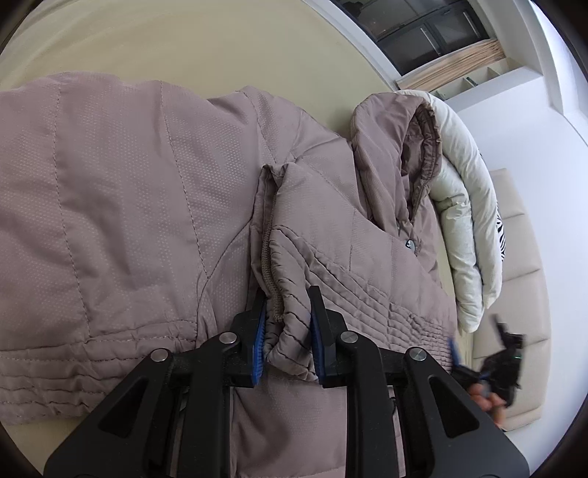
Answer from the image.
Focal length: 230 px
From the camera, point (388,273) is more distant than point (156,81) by 98 mm.
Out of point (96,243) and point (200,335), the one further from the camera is point (200,335).
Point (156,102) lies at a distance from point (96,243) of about 95 mm.
